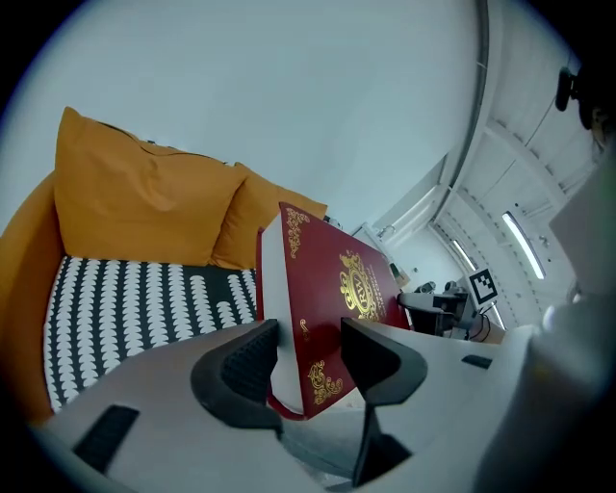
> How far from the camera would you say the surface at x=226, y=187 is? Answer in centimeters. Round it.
34 cm.
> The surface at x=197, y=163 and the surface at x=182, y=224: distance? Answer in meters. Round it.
0.16 m.
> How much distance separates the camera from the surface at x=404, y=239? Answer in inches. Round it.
171 in.
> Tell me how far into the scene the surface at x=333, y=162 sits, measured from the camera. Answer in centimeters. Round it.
67 cm.
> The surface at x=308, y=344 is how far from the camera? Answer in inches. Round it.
3 in.
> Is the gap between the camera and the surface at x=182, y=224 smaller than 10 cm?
No.
